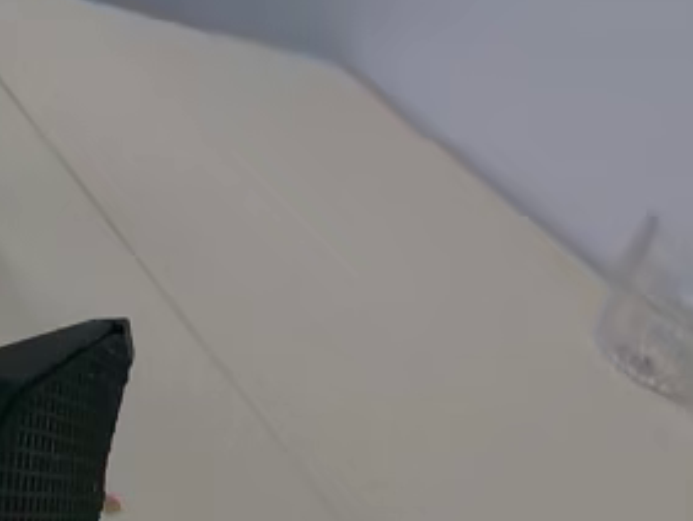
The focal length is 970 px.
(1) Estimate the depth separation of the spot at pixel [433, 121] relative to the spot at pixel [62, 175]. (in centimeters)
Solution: ~34.3 centimetres
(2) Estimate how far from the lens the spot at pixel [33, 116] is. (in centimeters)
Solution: ~46.6 centimetres
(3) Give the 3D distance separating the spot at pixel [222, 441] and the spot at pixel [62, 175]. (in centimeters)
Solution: ~17.1 centimetres
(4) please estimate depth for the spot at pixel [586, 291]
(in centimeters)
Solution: ~61.7 centimetres
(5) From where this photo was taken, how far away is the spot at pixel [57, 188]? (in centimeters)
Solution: ~41.4 centimetres
